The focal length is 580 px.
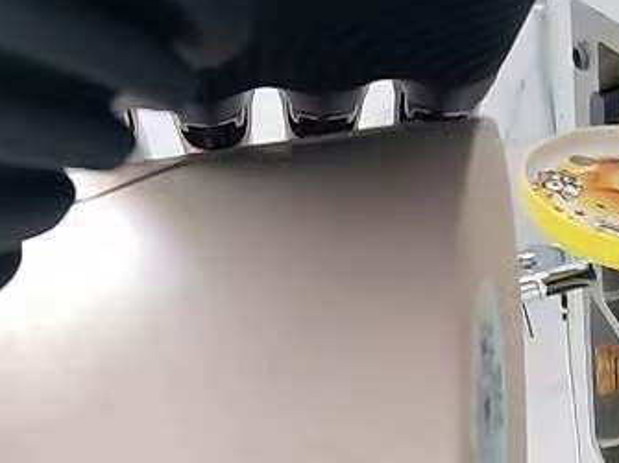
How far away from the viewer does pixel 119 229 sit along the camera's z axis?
0.088 meters

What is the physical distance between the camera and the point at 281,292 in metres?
0.083

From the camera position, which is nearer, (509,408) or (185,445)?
(185,445)

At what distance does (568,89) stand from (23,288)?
708 millimetres

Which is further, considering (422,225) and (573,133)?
(573,133)

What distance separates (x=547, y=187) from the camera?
1.747 feet

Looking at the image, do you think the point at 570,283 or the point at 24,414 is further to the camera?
the point at 570,283

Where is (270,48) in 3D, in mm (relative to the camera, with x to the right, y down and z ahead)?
(-5, -25, 85)

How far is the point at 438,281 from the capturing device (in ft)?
0.254

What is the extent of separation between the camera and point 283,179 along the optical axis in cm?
9.1

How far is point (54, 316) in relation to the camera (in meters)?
0.086

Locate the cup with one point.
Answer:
[228, 395]

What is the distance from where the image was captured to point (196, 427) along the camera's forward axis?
0.076 metres

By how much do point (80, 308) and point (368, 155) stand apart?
0.048 m

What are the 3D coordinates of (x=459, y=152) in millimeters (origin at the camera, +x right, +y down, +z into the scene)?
(19, -10, 77)

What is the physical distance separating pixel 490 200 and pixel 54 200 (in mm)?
54

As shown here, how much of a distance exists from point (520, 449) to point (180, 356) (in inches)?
3.05

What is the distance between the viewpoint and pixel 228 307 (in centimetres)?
8.2
